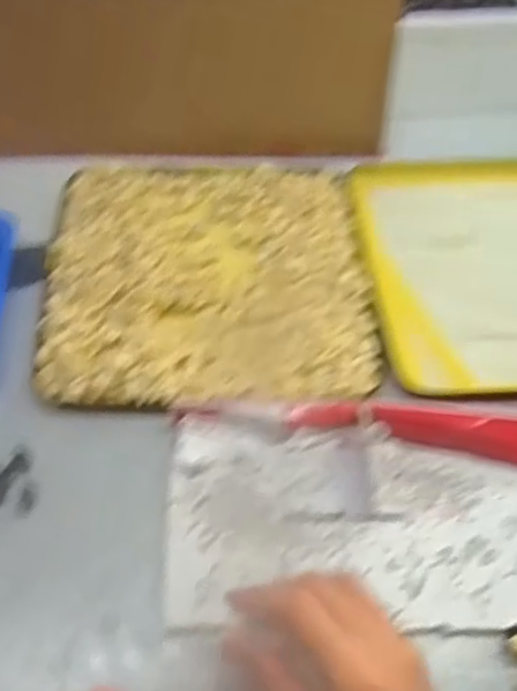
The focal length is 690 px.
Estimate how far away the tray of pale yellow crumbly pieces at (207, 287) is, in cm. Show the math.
Edges: (38, 322), (377, 320)
True size ≈ 25.6 cm
Size in pixels = √((377 - 38)² + (322 - 320)²) = 339 px
Distance = focal length · true size / size in pixels = 690 · 25.6 / 339 = 52.1 cm
